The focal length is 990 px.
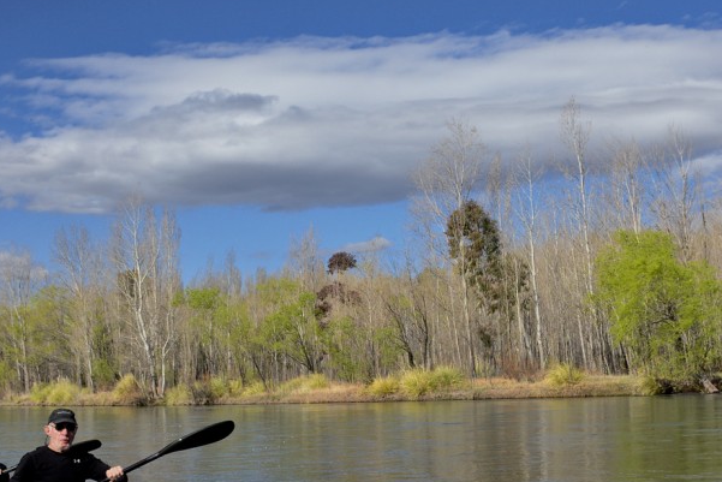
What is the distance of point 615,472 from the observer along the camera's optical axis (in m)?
15.4

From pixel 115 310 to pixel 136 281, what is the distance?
231 inches

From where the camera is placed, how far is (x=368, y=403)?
4582cm

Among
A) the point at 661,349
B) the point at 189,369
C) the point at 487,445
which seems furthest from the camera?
the point at 189,369

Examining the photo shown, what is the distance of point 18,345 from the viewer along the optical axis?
239ft

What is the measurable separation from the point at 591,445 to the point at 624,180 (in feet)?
120

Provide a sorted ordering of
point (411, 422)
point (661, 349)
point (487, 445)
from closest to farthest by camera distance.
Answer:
point (487, 445)
point (411, 422)
point (661, 349)

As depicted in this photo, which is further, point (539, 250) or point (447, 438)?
point (539, 250)

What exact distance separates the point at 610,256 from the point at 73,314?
128 feet

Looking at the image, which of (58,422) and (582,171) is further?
(582,171)

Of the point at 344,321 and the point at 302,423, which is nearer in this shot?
the point at 302,423

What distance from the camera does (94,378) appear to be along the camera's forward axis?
68.0m

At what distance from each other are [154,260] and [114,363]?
38.9ft

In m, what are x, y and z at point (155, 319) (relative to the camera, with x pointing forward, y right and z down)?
(56.41, -11.75, 4.49)

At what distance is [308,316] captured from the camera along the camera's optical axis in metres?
59.9

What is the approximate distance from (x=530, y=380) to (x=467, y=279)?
7.41m

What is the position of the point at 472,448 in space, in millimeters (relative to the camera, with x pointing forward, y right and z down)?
(20643, 2340, 4367)

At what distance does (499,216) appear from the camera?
52.6 meters

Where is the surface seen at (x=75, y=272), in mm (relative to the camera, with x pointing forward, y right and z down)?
(66428, -19213, 2139)

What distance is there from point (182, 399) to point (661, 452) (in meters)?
37.0

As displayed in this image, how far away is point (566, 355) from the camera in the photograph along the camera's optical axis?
52665mm

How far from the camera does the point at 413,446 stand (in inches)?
856

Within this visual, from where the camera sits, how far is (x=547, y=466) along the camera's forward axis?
653 inches
